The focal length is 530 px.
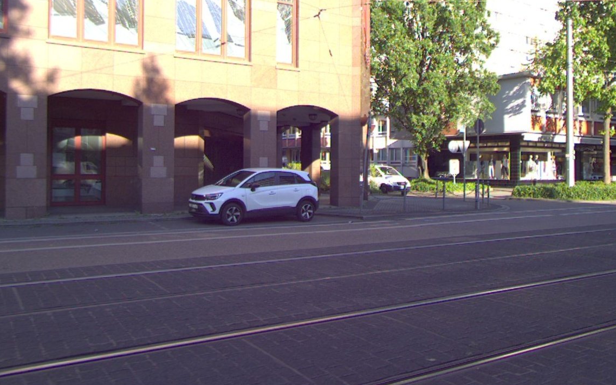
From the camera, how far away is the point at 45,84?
14.6 m

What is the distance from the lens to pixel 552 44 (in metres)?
34.7

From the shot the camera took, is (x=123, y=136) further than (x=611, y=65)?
No

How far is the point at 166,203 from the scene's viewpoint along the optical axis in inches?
655

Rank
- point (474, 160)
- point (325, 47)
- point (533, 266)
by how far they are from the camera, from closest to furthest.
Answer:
1. point (533, 266)
2. point (325, 47)
3. point (474, 160)

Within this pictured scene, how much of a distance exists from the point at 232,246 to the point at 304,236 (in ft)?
7.77

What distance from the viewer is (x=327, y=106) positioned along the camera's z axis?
2018 cm

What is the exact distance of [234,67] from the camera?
58.1 ft

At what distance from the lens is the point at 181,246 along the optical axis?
9260mm

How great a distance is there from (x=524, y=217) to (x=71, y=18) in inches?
563

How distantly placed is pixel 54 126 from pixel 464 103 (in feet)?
87.5

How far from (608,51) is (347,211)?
28.0 meters

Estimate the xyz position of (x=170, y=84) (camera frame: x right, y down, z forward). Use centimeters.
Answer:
(-433, -328, 1651)

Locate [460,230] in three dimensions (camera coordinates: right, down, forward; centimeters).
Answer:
(323, 77, 1152)

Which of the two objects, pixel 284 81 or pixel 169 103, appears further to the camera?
pixel 284 81

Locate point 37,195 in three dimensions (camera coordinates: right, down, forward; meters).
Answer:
(-7.55, 0.09, 14.62)

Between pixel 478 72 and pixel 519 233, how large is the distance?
2935cm

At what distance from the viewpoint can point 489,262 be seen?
300 inches

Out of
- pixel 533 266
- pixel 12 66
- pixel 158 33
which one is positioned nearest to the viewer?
pixel 533 266

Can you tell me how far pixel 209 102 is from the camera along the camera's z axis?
66.5 feet

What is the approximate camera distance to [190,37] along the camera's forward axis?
17144mm

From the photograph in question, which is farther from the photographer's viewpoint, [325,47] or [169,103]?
[325,47]

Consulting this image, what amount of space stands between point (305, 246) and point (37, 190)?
9404 millimetres
